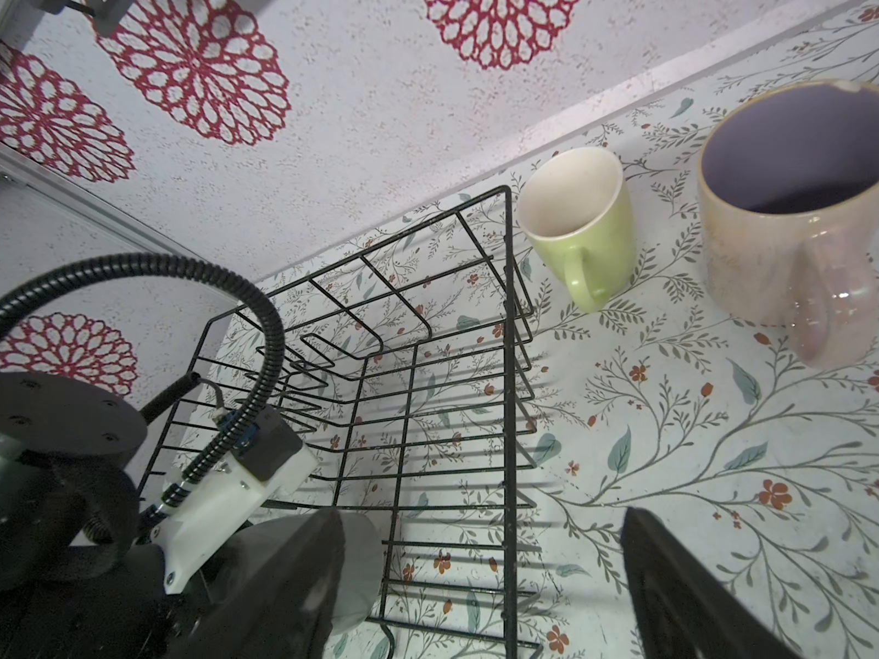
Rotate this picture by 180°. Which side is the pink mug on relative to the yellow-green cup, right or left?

left

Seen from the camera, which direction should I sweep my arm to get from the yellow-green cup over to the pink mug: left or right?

right

